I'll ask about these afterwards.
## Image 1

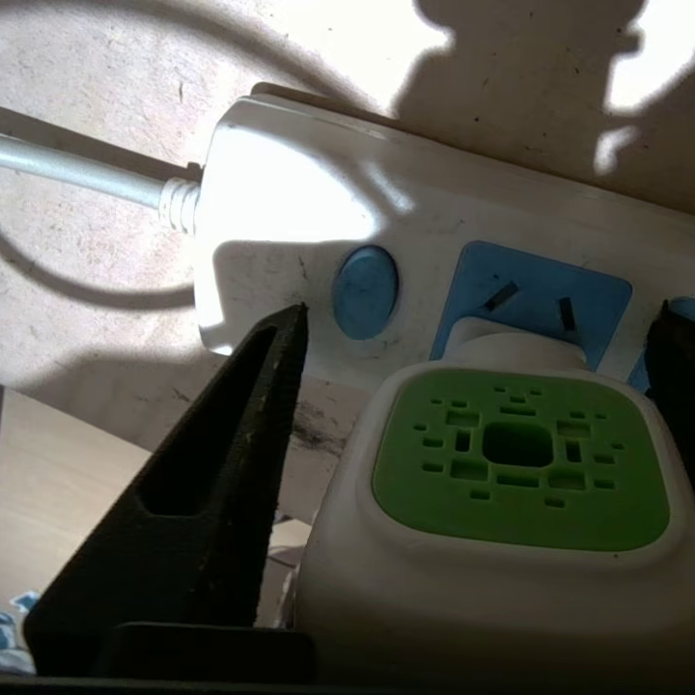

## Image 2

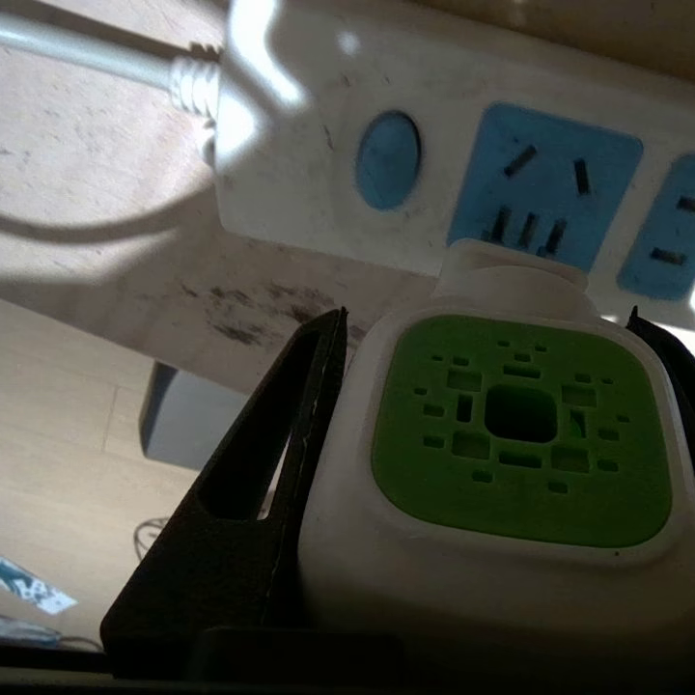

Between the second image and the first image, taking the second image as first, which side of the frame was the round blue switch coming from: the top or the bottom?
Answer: the top
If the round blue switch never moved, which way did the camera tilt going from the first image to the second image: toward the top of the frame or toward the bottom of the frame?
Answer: toward the bottom of the frame
